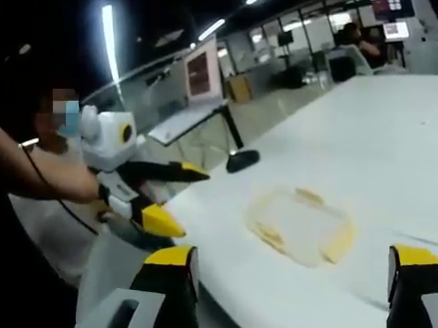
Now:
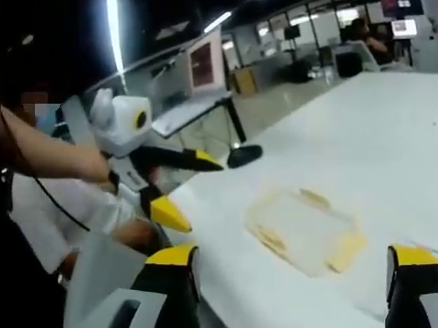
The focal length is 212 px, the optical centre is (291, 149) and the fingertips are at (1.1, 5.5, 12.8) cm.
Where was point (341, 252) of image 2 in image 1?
[336, 245]
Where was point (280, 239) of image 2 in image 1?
[279, 235]
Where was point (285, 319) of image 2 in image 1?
[285, 308]
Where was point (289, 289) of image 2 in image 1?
[288, 280]
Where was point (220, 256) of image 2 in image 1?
[220, 254]
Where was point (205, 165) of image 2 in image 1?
[192, 176]
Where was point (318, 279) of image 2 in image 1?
[315, 270]
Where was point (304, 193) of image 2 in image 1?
[300, 192]
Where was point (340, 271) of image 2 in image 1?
[335, 262]
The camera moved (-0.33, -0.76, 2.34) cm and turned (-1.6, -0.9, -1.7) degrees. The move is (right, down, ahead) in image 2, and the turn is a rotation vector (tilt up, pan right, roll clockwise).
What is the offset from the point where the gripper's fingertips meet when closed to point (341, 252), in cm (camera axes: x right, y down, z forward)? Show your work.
In image 1: (336, 245)
Lens distortion: too large to triangulate
Depth by eye ~ 25.1 cm
Right of the camera ~ 6.5 cm
Down from the camera ~ 13.7 cm
From the fingertips = (right, down, depth) - fingertips = (6.5, 13.7, 25.1) - (1.1, 5.5, 12.8) = (5.4, 8.2, 12.3) cm
Would the fingertips close on that exact spot? no
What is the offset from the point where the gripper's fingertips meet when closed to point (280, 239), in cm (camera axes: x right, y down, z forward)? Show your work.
In image 1: (279, 235)
Lens distortion: too large to triangulate
Depth by eye ~ 28.7 cm
Right of the camera ~ -1.6 cm
Down from the camera ~ 13.2 cm
From the fingertips = (right, down, depth) - fingertips = (-1.6, 13.2, 28.7) - (1.1, 5.5, 12.8) = (-2.7, 7.7, 15.9) cm
Would the fingertips close on that exact spot? no
